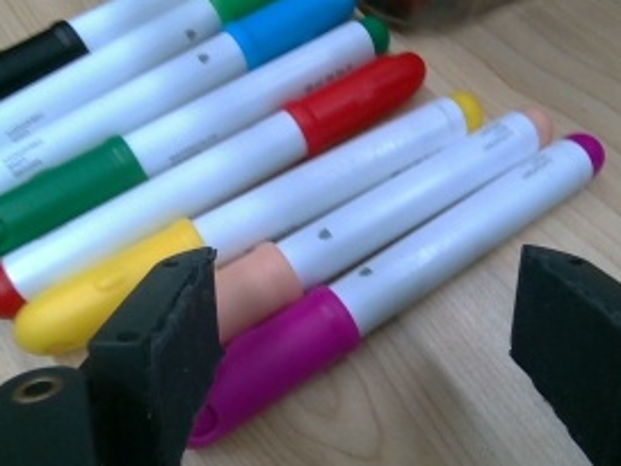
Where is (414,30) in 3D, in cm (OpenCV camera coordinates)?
(3.7, -7.1, 17.6)

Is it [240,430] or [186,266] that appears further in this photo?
[240,430]

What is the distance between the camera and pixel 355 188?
13.2 cm

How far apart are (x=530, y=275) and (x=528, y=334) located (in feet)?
0.036

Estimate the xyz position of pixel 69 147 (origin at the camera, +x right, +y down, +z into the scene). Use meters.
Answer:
(-0.065, -0.023, 0.136)

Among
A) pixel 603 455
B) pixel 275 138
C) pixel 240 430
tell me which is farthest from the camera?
pixel 275 138

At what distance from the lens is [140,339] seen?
0.207 ft

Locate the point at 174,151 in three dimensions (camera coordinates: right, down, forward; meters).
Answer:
(-0.037, -0.022, 0.138)

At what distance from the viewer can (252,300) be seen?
11.6cm

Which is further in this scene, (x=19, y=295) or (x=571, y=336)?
(x=19, y=295)

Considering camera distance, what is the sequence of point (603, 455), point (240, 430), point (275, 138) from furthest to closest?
point (275, 138), point (240, 430), point (603, 455)

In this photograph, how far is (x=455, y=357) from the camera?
0.404 ft

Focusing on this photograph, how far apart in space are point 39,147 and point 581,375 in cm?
13.7

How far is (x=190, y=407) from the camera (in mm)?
75

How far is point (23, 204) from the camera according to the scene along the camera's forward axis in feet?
0.416

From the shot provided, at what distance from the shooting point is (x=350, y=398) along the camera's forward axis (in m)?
0.119

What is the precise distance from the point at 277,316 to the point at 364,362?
0.026 metres

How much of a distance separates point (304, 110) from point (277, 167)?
19 mm

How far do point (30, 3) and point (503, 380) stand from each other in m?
0.200

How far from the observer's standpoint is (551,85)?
16.4 cm

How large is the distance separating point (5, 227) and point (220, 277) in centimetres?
5.6

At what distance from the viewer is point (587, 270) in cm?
8.1
